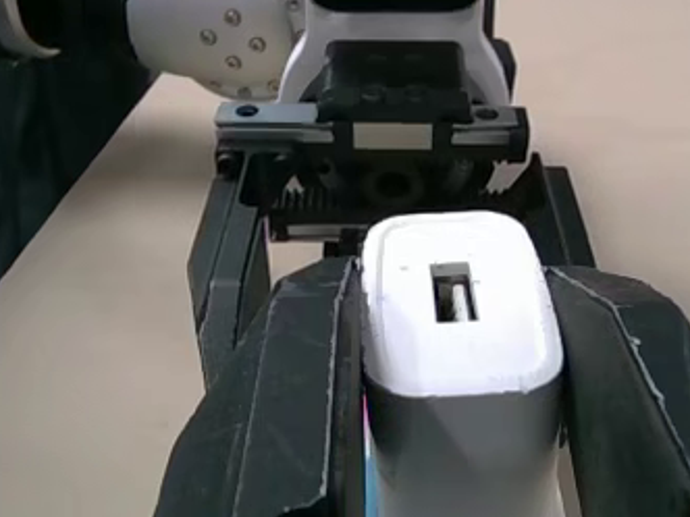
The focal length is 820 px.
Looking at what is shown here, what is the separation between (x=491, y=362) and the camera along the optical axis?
86 millimetres

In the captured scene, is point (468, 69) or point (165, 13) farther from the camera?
point (165, 13)

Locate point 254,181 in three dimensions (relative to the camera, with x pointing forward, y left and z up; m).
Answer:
(0.186, 0.020, 0.018)

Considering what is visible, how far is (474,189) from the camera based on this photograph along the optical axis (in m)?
0.19

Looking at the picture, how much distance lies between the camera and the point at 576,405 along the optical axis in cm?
8.7

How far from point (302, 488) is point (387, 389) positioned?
0.03m

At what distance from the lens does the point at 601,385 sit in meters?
0.08

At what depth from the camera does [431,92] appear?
0.598ft

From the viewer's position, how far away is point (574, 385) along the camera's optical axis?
8.8cm

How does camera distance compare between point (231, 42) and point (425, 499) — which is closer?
point (425, 499)

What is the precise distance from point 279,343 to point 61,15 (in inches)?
10.05

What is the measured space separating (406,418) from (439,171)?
10.9 centimetres

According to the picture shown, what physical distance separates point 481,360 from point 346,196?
0.361 ft

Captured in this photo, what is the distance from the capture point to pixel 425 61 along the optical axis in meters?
0.19

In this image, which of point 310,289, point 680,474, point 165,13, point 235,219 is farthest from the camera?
point 165,13

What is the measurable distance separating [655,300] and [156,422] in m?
0.15

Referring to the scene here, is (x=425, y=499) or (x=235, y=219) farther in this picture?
(x=235, y=219)

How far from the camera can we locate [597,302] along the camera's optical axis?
3.30 inches

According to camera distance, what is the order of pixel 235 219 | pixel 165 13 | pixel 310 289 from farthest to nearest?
pixel 165 13, pixel 235 219, pixel 310 289

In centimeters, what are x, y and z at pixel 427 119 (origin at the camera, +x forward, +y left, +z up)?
(17.8, -1.8, 3.1)

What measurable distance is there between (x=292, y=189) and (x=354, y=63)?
3.3cm

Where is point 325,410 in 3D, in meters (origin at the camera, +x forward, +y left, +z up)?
(0.067, 0.001, -0.012)

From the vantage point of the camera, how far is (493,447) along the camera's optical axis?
8.9 centimetres
